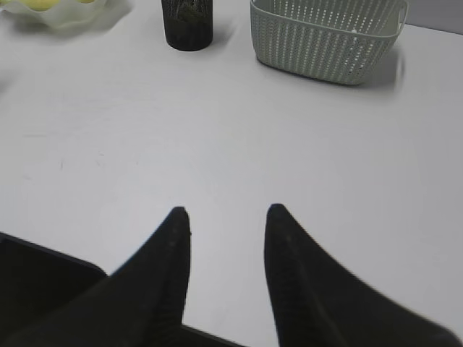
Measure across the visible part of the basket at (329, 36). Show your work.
True size ≈ 18.3 cm
Edges: (252, 43), (393, 43)
Size in the image = 393 - 252 = 141 px
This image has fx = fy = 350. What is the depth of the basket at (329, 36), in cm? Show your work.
Depth = focal length * true size / size in the image = 350 * 18.3 / 141 = 45.4 cm
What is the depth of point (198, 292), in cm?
32.2
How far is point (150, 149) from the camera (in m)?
0.422
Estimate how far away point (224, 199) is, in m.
0.381
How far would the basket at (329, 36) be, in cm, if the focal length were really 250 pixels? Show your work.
Depth = focal length * true size / size in the image = 250 * 18.3 / 141 = 32.4 cm
